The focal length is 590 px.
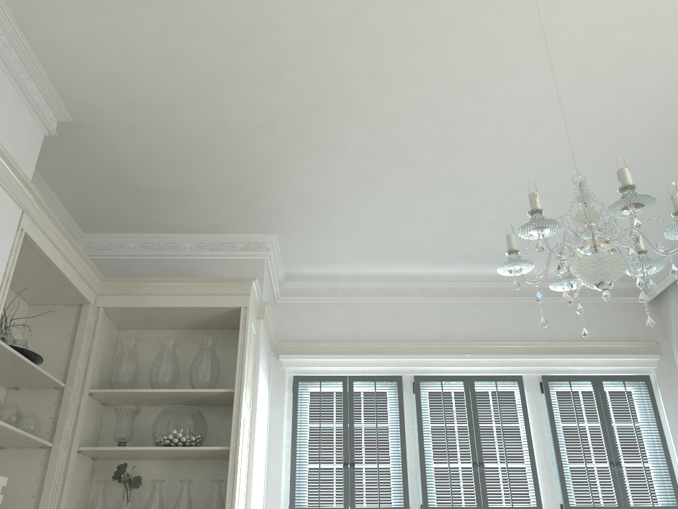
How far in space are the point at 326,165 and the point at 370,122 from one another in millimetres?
455

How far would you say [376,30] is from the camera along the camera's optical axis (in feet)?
8.71

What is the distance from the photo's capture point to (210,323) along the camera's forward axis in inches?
154

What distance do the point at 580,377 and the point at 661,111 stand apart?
2.33 metres

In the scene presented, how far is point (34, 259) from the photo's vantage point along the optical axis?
3082 millimetres

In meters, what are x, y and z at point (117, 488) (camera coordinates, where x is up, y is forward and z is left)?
(-1.40, 3.50, 1.32)

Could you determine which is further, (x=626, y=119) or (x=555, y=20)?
(x=626, y=119)

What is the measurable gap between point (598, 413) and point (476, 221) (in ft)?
6.03

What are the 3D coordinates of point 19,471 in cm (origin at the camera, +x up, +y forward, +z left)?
(-117, 316, 172)

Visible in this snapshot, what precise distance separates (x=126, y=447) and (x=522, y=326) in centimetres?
319

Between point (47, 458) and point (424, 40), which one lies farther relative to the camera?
point (47, 458)

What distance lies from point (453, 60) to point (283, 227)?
5.99 ft

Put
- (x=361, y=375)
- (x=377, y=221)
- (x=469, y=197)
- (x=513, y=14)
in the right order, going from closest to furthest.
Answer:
(x=513, y=14)
(x=469, y=197)
(x=377, y=221)
(x=361, y=375)

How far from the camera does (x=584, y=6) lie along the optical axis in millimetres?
2550

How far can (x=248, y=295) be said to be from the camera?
3.69 m

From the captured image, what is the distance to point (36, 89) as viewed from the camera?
2880 millimetres

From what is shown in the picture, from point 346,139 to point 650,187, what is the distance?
2.01 metres

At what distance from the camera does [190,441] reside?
3.38 m

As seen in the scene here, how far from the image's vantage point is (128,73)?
2882 millimetres

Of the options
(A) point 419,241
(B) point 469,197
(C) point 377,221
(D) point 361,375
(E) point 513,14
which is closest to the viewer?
(E) point 513,14

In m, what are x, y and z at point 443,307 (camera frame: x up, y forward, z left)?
(-0.45, 4.96, -0.88)

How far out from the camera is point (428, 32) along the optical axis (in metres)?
2.67

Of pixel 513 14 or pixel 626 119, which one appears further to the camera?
pixel 626 119
